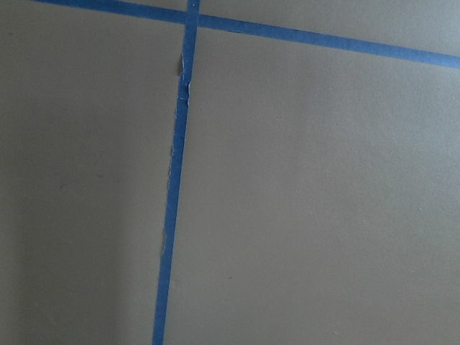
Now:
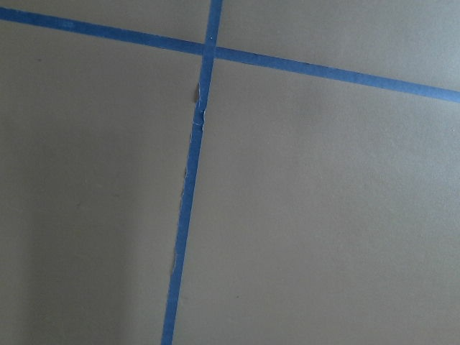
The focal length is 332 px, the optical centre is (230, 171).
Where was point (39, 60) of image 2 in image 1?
[11, 34]
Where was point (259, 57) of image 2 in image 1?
[245, 24]
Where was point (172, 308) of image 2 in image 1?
[163, 291]
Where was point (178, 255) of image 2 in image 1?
[167, 236]
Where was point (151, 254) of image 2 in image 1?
[139, 236]
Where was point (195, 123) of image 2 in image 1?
[179, 98]
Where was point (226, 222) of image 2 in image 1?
[216, 201]
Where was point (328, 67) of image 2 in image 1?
[319, 34]
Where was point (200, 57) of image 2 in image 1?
[183, 26]
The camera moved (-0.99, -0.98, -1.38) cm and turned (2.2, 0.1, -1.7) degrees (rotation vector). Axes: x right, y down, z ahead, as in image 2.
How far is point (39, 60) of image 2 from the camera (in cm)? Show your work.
Match in image 1: (11, 34)
Lens distortion: small
With the camera's turn undone = (11, 34) rotated by (-2.2, -0.1, 1.7) degrees = (17, 42)
Parallax in x = 17 - 39 = -22 px
Pixels from centre = 17 - 230 = -213 px
Depth = (focal length · move right - pixels from centre · move ahead) / parallax = (332 · (-0.99) - (-213) · (-1.38)) / (-22) = (-328.68 - 293.94) / (-22) = -622.62 / (-22) = 28.3 cm
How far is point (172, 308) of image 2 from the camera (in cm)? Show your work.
Match in image 1: (163, 291)
Lens distortion: small
With the camera's turn undone = (163, 291) rotated by (-2.2, -0.1, 1.7) degrees = (158, 304)
Parallax in x = 158 - 172 = -14 px
Pixels from centre = 158 - 230 = -72 px
Depth = (focal length · move right - pixels from centre · move ahead) / parallax = (332 · (-0.99) - (-72) · (-1.38)) / (-14) = (-328.68 - 99.36) / (-14) = -428.04 / (-14) = 30.6 cm
